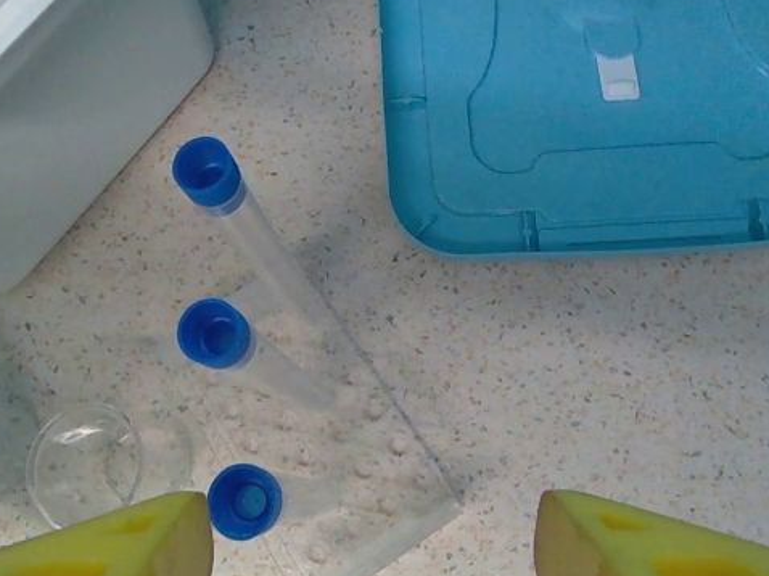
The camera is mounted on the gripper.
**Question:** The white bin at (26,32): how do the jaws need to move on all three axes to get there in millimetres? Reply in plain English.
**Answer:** Move the gripper 105 millimetres to the left, 58 millimetres up and 137 millimetres forward.

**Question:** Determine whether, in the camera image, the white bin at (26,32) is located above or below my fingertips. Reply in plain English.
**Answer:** The white bin at (26,32) appears above the fingertips in the camera image.

